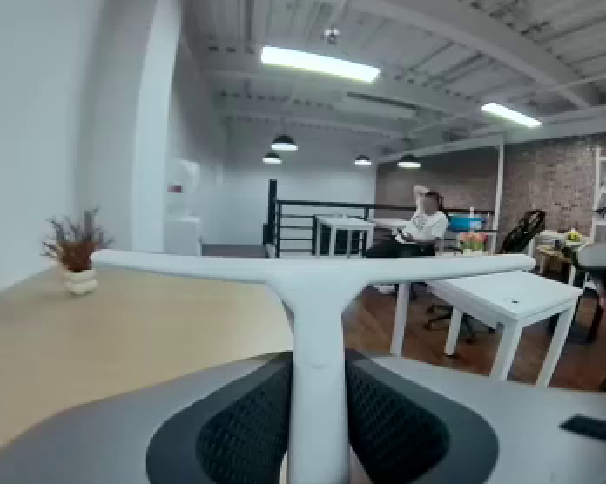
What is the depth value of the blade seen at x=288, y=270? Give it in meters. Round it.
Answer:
About 0.11 meters.
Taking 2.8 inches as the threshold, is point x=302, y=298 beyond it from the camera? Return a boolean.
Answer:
True
